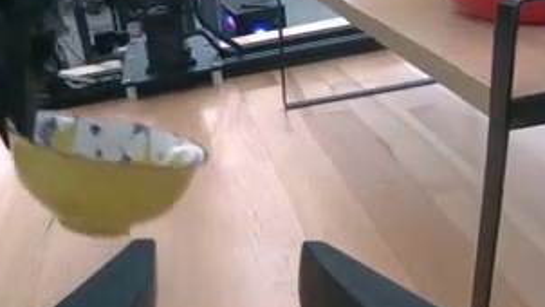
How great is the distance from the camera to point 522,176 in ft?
1.497

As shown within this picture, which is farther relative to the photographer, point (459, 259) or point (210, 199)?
point (210, 199)

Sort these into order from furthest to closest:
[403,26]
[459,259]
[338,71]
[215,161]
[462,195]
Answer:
1. [338,71]
2. [215,161]
3. [462,195]
4. [459,259]
5. [403,26]

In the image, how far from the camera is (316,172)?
0.499 metres

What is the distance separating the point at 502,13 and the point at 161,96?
1.843 ft

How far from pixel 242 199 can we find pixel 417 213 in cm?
13.1

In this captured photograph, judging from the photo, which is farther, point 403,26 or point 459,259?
point 459,259

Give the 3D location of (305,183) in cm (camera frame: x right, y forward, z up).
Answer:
(2.5, 48.5, -2.4)

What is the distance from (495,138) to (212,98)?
0.499 meters

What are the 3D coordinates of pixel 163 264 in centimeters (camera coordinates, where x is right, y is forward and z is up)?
(-7.6, 40.0, -7.7)

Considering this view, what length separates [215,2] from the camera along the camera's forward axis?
2.505 ft

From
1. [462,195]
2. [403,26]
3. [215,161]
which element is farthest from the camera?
[215,161]

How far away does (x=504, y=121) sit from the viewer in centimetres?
21.1

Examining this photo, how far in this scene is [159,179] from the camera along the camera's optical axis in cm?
29.8

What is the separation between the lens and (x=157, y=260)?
404mm

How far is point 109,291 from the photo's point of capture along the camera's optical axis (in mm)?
79

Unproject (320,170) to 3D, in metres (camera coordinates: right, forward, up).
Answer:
(0.037, 0.501, -0.015)

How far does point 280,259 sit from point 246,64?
0.398 m

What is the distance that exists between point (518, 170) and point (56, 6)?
345mm

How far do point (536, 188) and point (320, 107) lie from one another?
23.7cm

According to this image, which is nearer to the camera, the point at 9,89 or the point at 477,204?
the point at 9,89

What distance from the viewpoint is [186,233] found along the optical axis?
43.4cm

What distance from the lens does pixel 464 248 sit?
38.9cm
